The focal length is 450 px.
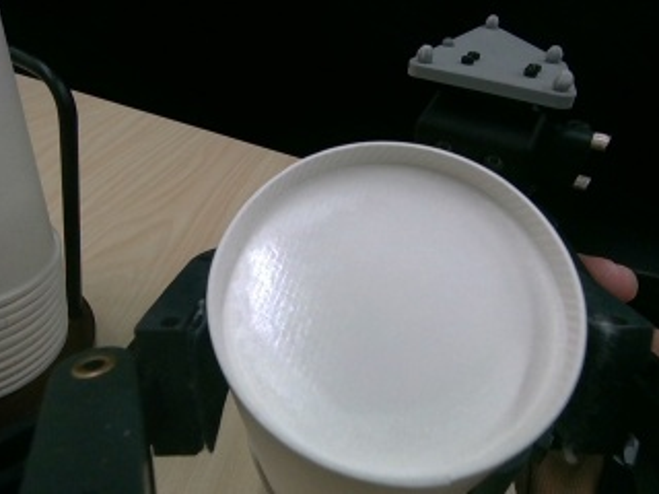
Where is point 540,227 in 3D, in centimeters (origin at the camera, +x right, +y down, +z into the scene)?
(3.7, -0.3, 7.9)

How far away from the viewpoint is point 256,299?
7.7 centimetres

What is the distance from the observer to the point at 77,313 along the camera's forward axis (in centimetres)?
22.0

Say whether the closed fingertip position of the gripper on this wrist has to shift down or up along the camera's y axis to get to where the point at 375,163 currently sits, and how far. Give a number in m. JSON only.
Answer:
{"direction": "up", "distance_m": 0.024}

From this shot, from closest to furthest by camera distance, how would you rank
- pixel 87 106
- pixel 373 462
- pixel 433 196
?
pixel 373 462 → pixel 433 196 → pixel 87 106

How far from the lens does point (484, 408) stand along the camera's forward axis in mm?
69

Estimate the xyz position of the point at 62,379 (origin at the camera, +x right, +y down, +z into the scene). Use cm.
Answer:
(-3.8, 1.9, 6.4)

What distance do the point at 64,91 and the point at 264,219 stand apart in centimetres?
13.6

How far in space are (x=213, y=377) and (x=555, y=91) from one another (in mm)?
129

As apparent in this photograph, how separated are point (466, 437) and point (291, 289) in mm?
36

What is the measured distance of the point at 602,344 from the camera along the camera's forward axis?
0.07m

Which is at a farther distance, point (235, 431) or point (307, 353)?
point (235, 431)

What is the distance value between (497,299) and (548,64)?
111mm

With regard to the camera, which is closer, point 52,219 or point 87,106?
point 52,219

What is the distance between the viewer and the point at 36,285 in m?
0.17

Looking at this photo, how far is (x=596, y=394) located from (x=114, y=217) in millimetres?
318

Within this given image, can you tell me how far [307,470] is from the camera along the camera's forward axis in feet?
0.22

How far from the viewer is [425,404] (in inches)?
2.73

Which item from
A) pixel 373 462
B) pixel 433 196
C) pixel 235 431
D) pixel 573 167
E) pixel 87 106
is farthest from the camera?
pixel 87 106

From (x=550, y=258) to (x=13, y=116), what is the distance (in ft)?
0.54

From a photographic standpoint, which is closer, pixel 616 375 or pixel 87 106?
pixel 616 375

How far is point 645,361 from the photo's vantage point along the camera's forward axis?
7.1cm

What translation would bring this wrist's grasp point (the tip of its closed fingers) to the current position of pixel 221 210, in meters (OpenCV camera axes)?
(-0.098, -0.037, 0.251)

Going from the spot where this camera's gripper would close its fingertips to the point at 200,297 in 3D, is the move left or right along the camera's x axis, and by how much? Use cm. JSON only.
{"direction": "left", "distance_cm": 3.3}

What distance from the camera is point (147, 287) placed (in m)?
0.27

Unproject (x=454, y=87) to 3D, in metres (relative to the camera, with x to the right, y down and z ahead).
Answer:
(0.045, -0.058, 0.161)

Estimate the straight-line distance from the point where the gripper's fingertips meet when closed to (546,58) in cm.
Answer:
10.4
